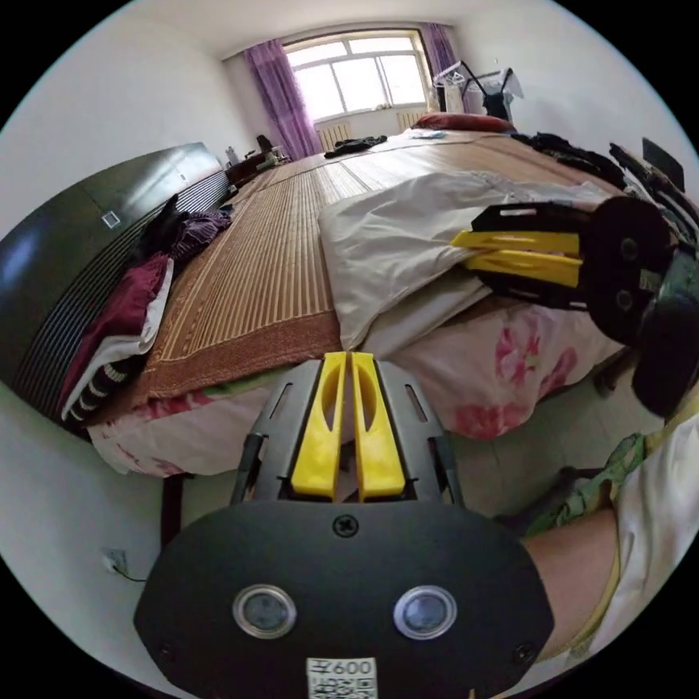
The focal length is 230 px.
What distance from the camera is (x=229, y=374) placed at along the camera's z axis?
1.109 ft

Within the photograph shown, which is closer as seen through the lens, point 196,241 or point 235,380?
point 235,380

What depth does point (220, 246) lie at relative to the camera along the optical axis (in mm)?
764

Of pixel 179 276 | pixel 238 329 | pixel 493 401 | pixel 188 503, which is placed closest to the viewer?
pixel 493 401

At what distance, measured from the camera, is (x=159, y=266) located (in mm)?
589

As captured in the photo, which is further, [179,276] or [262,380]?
[179,276]

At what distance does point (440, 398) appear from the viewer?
32.4 cm

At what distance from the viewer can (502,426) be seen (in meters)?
0.332

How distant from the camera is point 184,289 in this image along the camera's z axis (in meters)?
0.624

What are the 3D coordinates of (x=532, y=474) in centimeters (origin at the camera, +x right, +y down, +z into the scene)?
(84.6, 56.6, 74.1)

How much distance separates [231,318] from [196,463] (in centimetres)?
36.6

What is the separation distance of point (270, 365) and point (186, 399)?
0.679 ft

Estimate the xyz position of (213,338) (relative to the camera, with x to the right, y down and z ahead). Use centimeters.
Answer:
(-27.4, -2.3, 40.9)

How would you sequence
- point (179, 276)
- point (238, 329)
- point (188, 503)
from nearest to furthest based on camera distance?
point (238, 329) < point (179, 276) < point (188, 503)

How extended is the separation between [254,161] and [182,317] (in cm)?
329.1

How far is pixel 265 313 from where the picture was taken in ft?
1.334

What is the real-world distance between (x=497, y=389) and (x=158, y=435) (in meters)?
0.696

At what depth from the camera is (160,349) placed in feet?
1.480

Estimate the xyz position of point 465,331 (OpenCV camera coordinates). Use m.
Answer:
(0.169, -0.027, 0.309)

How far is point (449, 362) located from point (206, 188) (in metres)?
2.872

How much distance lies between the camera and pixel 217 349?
0.381 meters

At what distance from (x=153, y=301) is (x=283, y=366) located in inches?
21.22
